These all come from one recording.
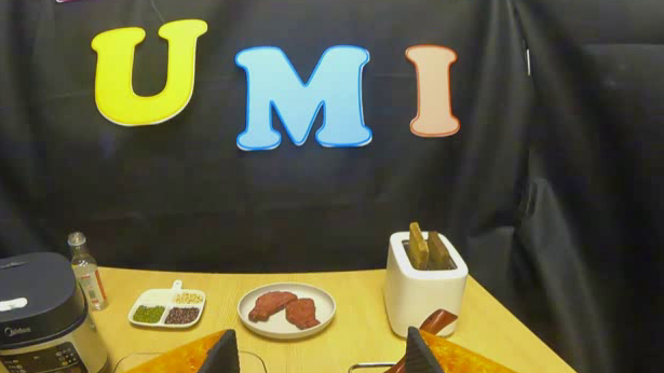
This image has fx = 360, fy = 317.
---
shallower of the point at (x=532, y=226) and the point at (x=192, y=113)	the point at (x=192, y=113)
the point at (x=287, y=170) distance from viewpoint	88.2 cm
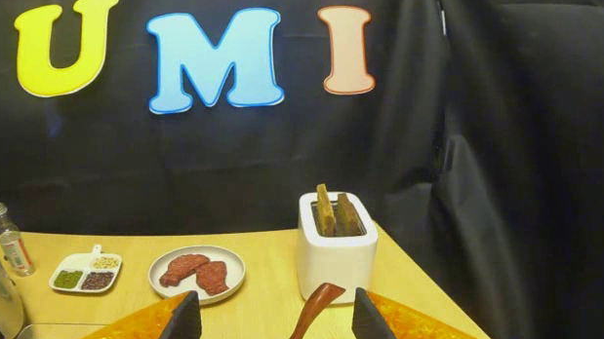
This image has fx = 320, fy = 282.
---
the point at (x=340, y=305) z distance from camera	50.0 cm
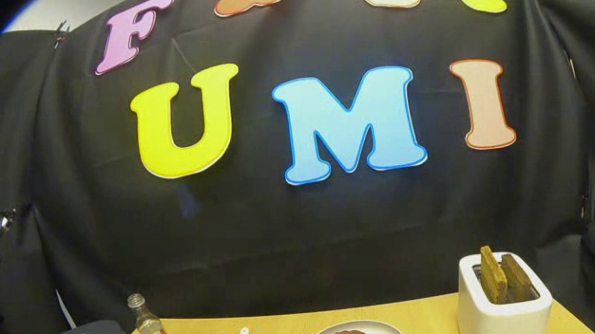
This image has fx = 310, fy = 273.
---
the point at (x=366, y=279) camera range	71.4 cm
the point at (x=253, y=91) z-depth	75.9 cm
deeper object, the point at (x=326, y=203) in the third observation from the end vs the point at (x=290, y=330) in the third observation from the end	the point at (x=326, y=203) in the third observation from the end
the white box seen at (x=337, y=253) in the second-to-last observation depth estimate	46.5 cm
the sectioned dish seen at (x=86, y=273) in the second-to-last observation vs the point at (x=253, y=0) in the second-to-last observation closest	the sectioned dish seen at (x=86, y=273) in the second-to-last observation
